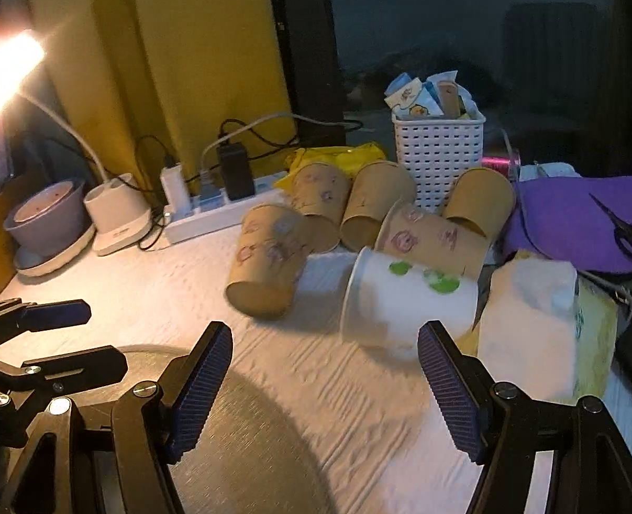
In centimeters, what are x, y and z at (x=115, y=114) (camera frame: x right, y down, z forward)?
(-27.3, -18.7, 34.2)

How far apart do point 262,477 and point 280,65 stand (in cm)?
41.3

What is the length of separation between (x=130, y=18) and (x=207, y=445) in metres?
0.463

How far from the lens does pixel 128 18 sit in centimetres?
27.1

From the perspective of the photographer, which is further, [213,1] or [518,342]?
[213,1]

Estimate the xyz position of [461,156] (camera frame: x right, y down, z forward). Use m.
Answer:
(0.152, -0.104, 0.302)

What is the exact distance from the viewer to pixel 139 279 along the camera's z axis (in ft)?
1.106

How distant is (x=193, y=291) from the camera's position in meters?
0.310

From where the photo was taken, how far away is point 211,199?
40.9 cm

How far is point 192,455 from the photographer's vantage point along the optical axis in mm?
171

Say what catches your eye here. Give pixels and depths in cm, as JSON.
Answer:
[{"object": "bench", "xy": [355, 420], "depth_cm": 18.7}]

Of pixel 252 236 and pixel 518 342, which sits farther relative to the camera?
pixel 252 236

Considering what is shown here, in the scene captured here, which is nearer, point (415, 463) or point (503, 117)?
point (415, 463)

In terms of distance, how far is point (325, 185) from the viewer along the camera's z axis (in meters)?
0.326

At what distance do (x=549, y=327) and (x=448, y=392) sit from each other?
0.324ft

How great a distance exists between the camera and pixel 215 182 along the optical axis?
1.359 feet

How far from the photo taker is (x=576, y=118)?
0.388m

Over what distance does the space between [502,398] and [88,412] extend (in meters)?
0.114
